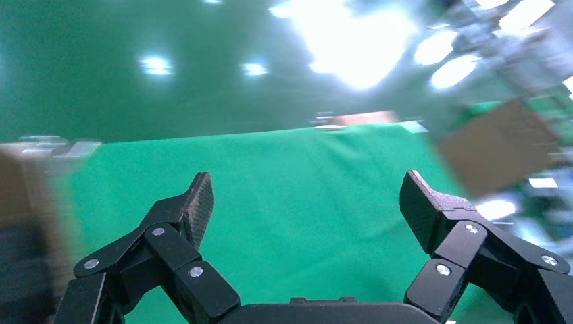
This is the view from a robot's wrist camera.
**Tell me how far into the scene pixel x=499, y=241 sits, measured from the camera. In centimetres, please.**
10.3cm.

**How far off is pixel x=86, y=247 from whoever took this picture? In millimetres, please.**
387mm.

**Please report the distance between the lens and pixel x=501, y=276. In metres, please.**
0.099m.

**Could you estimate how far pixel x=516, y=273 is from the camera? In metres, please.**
0.096m.

